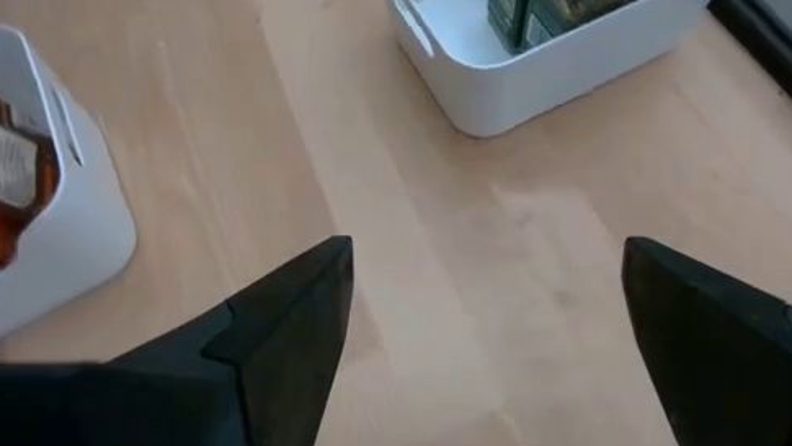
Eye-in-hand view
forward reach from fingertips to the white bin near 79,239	13 centimeters.
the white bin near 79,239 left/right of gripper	Left.
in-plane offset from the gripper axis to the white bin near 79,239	19 centimeters to the left, then 7 centimeters down.
